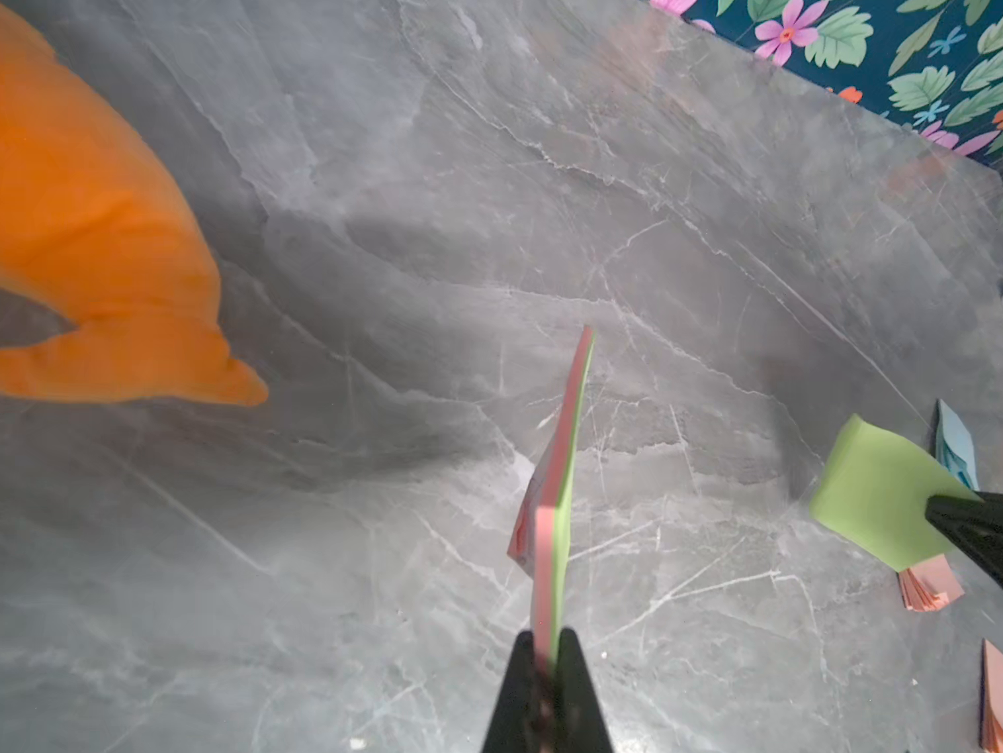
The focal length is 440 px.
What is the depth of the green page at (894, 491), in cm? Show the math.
Actual size ≈ 6.2 cm
Opposite edges: (861, 546), (921, 449)
Size in pixels = √((921 − 861)² + (546 − 449)²) = 114 px
Distance from the camera = focal length × actual size / size in pixels = 440 × 6.2 / 114 = 23.9 cm
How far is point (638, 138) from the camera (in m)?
0.298
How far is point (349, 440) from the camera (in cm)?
18.1
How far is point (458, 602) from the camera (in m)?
0.187
